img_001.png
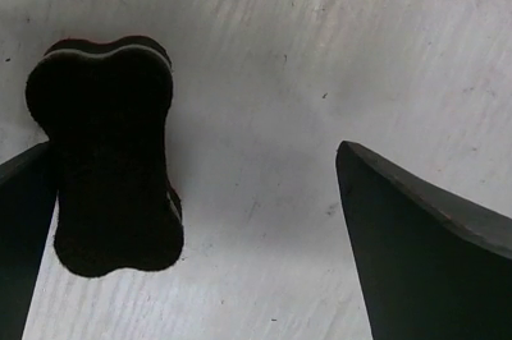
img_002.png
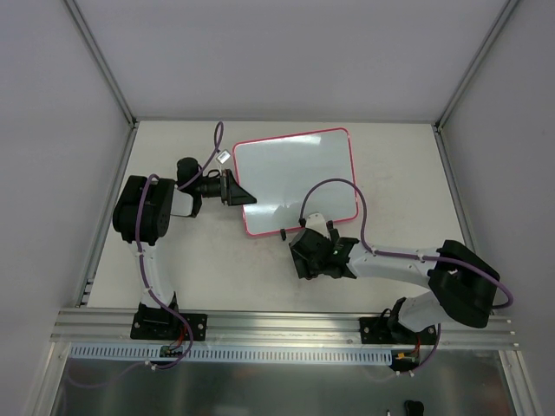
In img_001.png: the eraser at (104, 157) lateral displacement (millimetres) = left 26
